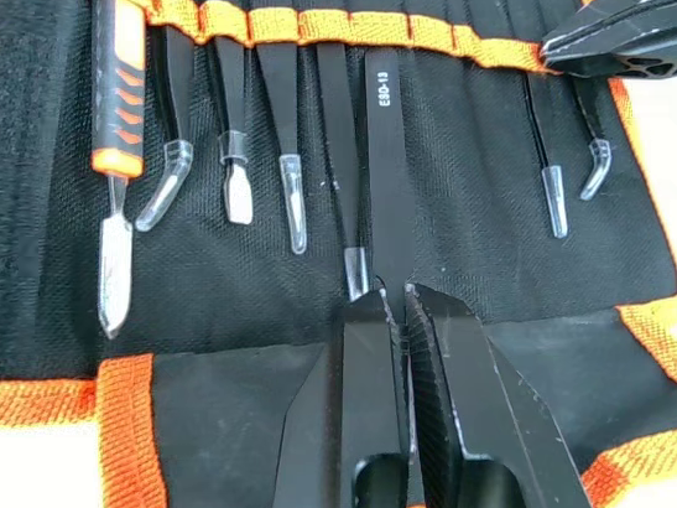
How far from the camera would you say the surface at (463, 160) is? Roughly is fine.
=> 151 mm
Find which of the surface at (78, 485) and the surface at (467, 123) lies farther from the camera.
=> the surface at (467, 123)
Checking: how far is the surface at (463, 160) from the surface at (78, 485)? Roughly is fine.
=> 131 mm
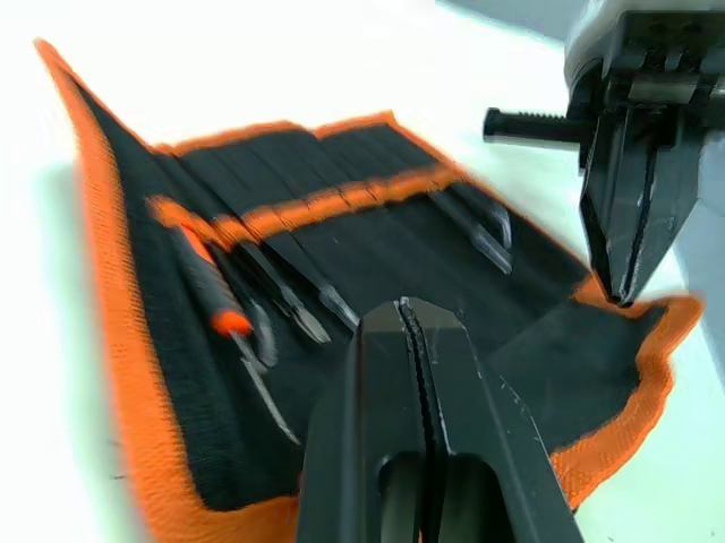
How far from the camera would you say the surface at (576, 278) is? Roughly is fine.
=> 196 mm
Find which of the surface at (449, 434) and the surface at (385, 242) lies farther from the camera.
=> the surface at (385, 242)
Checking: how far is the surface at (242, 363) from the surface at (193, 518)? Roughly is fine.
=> 43 mm
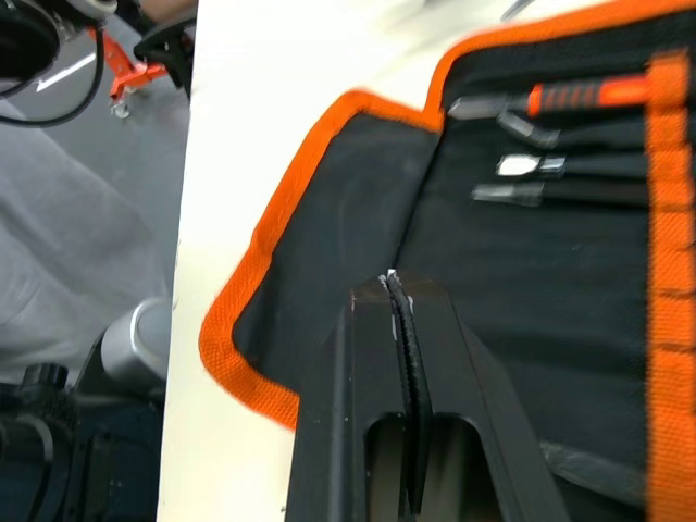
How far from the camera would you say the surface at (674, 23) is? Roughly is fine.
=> 149 mm
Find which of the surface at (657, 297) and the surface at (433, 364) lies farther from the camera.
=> the surface at (657, 297)
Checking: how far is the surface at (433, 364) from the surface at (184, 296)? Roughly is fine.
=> 163 mm
